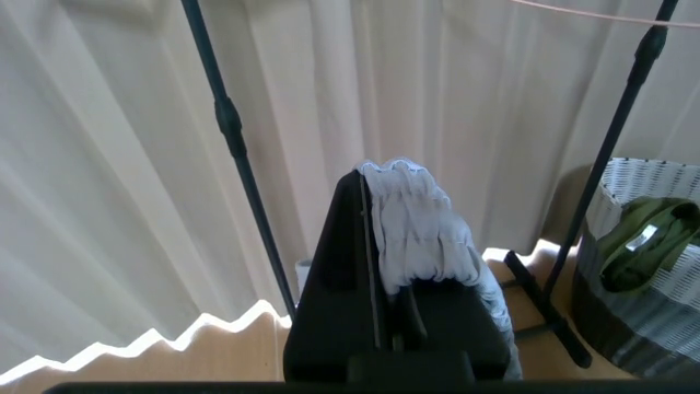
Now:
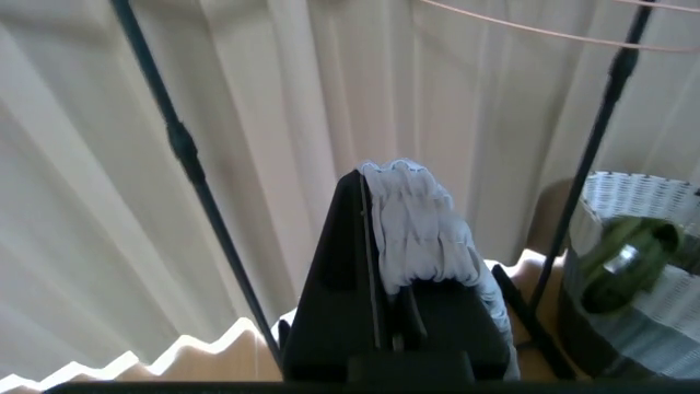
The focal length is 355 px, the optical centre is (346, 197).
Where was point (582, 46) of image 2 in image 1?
[608, 31]
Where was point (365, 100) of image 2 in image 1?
[397, 81]
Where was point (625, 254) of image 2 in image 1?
[646, 233]
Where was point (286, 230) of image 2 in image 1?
[312, 210]
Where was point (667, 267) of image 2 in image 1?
[688, 246]
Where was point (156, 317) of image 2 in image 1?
[182, 296]
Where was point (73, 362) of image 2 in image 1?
[97, 343]
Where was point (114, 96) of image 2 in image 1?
[159, 72]
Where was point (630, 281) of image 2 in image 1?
[650, 260]
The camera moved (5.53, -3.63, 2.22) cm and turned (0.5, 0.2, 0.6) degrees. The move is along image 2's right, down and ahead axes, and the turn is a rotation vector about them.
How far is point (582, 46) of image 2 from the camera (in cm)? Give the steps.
Match in image 1: (608, 31)
Lens distortion: small
With the camera's turn undone = (608, 31) rotated by (-0.5, -0.2, -0.6) degrees = (603, 32)
Disparity in x = 603 − 582 = 21 px
Pixels from centre = 603 − 346 = 257 px
Depth = (focal length × move right − pixels from centre × move ahead) / disparity = (355 × 5.53 − 257 × 2.22) / 21 = (1963.15 − 570.54) / 21 = 1392.61 / 21 = 66.3 cm
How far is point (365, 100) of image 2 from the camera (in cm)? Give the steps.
Match in image 1: (397, 81)
Lens distortion: small
With the camera's turn undone = (397, 81) rotated by (-0.5, -0.2, -0.6) degrees = (394, 84)
Disparity in x = 394 − 365 = 29 px
Pixels from centre = 394 − 346 = 48 px
Depth = (focal length × move right − pixels from centre × move ahead) / disparity = (355 × 5.53 − 48 × 2.22) / 29 = (1963.15 − 106.56) / 29 = 1856.59 / 29 = 64.0 cm
